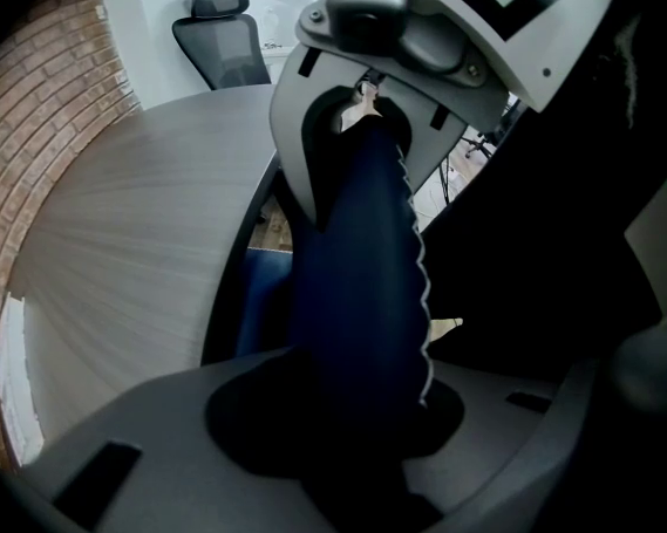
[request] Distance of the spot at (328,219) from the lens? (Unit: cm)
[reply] About 11.5 centimeters from the camera.
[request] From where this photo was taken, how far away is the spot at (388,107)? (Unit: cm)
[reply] The depth is 6.5 centimeters.
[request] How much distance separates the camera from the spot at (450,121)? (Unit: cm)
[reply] The depth is 6.1 centimeters.
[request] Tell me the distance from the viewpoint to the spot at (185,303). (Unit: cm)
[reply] Around 9.6 centimeters.
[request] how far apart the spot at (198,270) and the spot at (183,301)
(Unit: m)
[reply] Somewhere around 0.024 meters.
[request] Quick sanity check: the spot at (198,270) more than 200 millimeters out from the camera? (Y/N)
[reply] N.
